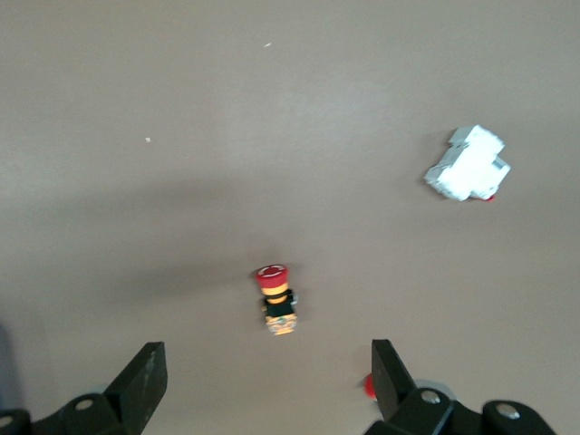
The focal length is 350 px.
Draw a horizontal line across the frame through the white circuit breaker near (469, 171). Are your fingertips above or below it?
Below
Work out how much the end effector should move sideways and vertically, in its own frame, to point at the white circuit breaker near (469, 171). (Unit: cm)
Right by 21.3 cm, up by 8.6 cm
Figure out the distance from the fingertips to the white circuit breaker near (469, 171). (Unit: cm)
About 33.0 cm
